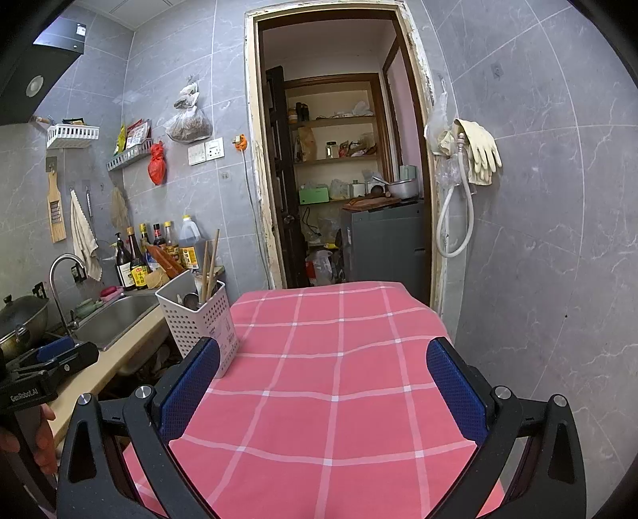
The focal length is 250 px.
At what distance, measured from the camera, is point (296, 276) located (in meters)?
1.80

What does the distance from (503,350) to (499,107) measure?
2.663 feet

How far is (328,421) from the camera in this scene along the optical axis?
268 mm

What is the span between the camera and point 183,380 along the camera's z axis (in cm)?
7.4

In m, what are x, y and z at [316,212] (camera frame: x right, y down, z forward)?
(-0.032, -0.519, 2.243)

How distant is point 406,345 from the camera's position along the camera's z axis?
377 millimetres

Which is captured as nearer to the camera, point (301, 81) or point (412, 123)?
point (412, 123)

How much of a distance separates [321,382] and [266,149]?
0.89m

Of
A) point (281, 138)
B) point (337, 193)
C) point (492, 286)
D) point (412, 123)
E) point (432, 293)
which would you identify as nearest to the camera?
point (492, 286)

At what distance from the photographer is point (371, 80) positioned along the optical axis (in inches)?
66.74

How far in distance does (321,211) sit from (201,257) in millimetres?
1479

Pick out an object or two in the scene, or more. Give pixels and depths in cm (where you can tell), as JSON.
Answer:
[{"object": "wok", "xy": [20, 323]}, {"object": "chopsticks", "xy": [209, 266]}, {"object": "cloth", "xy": [331, 359], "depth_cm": 39.7}]

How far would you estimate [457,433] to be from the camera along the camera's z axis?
0.21 metres

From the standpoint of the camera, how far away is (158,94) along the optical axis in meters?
0.76

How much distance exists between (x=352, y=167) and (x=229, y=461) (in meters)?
2.29

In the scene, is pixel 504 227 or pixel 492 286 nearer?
pixel 504 227

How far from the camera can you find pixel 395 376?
1.063ft

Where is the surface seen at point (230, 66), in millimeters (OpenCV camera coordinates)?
(-385, -867, 731)
